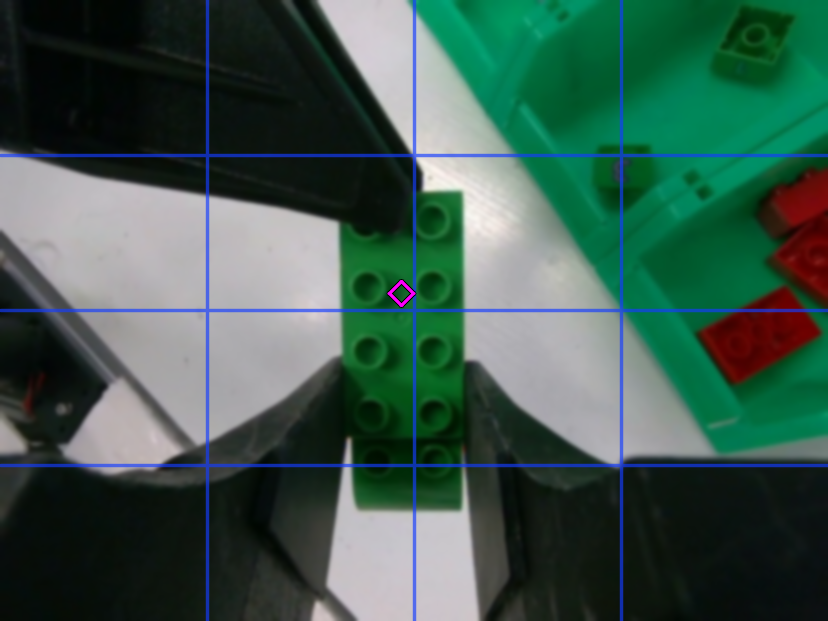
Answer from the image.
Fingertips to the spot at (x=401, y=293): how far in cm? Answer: 3.4
